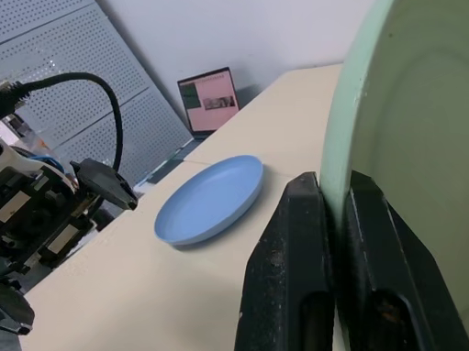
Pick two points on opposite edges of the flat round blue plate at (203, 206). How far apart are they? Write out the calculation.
Physical size: about 18.5 cm
Opposite edges: (161, 239), (261, 163)
Apparent size = sqrt((261 - 161)^2 + (239 - 163)^2) = 126 px
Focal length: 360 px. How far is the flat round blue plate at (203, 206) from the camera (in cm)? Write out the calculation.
Distance from the camera = focal length * physical size / apparent size = 360 * 18.5 / 126 = 52.9 cm
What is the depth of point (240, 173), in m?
0.59
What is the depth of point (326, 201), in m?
0.08
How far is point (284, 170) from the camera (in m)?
0.55
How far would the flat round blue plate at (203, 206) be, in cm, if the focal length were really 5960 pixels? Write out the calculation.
Distance from the camera = focal length * physical size / apparent size = 5960 * 18.5 / 126 = 875.1 cm
